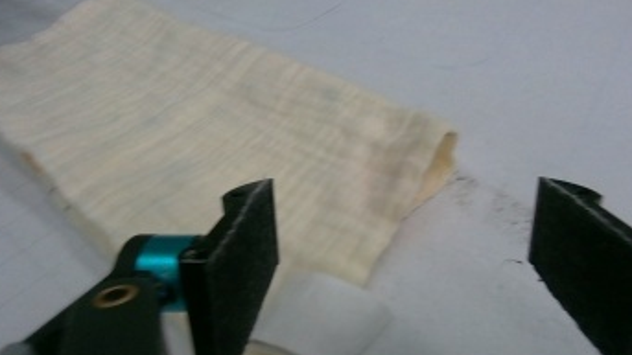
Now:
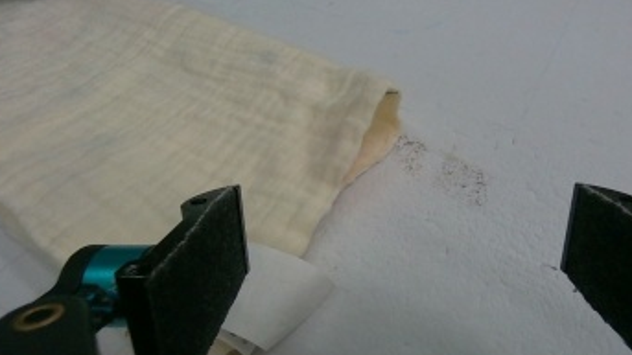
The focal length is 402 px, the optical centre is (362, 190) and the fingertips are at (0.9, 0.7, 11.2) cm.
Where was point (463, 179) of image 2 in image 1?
[513, 216]
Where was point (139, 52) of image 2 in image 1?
[208, 84]
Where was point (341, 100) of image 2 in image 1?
[400, 139]
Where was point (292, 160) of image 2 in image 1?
[352, 194]
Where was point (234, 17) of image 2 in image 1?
[291, 51]
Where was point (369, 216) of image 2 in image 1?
[424, 249]
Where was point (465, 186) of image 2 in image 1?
[515, 223]
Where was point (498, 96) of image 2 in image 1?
[546, 134]
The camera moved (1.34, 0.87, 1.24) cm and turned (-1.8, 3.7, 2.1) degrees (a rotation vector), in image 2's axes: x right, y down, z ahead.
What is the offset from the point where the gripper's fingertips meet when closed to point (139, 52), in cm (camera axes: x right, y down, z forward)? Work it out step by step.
In image 1: (208, 84)
Lens distortion: small
Corrected for the turn = (208, 84) rotated by (1.8, -3.7, -2.1) degrees = (172, 74)
Parallax in x = 172 - 139 = 33 px
Pixels from centre = 172 - 362 = -190 px
Depth = (focal length * move right - pixels from centre * move ahead) / parallax = (402 * 1.34 - (-190) * 1.24) / 33 = (538.68 - (-235.6)) / 33 = 774.28 / 33 = 23.5 cm
Right of the camera: about -13.2 cm
Down from the camera: about -8.2 cm
From the fingertips = (right, down, depth) - fingertips = (-13.2, -8.2, 23.5) - (0.9, 0.7, 11.2) = (-14.1, -8.9, 12.3) cm
Would the fingertips close on that exact spot? no
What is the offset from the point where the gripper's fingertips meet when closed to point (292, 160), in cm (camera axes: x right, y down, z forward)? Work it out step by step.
In image 1: (352, 194)
Lens distortion: small
Corrected for the turn = (352, 194) rotated by (1.8, -3.7, -2.1) degrees = (326, 182)
Parallax in x = 326 - 292 = 34 px
Pixels from centre = 326 - 362 = -36 px
Depth = (focal length * move right - pixels from centre * move ahead) / parallax = (402 * 1.34 - (-36) * 1.24) / 34 = (538.68 - (-44.64)) / 34 = 583.32 / 34 = 17.2 cm
Right of the camera = (x - centre x) * depth / focal length = (292 - 362) * 17.2 / 402 = -3.0 cm
Down from the camera = (y - centre y) * depth / focal length = (160 - 190) * 17.2 / 402 = -1.3 cm
From the fingertips = (right, down, depth) - fingertips = (-3.0, -1.3, 17.2) - (0.9, 0.7, 11.2) = (-3.9, -2.0, 6.0) cm
Would the fingertips close on that exact spot? no
